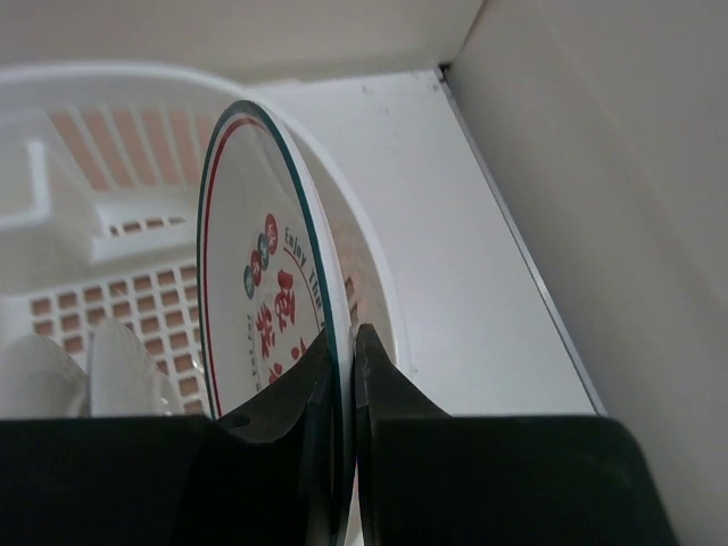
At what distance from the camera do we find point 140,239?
41.7cm

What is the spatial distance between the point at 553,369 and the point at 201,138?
425mm

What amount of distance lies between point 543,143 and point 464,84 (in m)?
0.176

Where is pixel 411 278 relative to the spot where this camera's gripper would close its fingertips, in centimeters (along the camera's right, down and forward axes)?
(5.5, -1.7, 34.9)

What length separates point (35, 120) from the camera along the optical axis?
1.122 feet

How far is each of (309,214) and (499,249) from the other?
17.73 inches

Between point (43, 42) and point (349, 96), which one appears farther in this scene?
point (349, 96)

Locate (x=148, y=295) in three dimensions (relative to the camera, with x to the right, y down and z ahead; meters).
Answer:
(-0.207, 0.018, 0.425)

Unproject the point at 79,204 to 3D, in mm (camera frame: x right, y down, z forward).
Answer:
(-256, -64, 396)

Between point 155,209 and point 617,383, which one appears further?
point 617,383

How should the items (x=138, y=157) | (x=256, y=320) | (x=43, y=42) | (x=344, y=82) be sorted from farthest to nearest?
(x=344, y=82) > (x=43, y=42) > (x=138, y=157) > (x=256, y=320)

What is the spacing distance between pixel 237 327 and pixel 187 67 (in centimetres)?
41.1

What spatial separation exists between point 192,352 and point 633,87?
1.547 ft

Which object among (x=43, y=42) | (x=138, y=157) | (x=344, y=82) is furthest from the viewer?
(x=344, y=82)

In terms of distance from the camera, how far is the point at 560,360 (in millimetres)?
496

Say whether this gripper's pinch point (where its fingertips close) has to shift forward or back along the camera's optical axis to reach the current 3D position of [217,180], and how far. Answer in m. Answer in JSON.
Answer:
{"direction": "forward", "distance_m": 0.070}

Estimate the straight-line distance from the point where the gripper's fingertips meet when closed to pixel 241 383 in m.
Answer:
0.103

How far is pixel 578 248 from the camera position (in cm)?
51.3

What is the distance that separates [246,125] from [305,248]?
5.9 cm

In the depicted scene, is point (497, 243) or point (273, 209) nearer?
point (273, 209)

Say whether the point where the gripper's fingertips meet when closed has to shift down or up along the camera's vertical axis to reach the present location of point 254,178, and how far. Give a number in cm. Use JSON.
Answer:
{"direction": "up", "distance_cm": 6.0}

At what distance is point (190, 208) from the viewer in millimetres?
453

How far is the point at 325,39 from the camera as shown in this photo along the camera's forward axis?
0.539 metres

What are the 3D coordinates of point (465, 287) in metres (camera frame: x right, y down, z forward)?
(0.112, 0.012, 0.507)

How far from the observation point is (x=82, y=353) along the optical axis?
1.292 feet

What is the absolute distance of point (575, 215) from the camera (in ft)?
1.669

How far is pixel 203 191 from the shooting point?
0.235 m
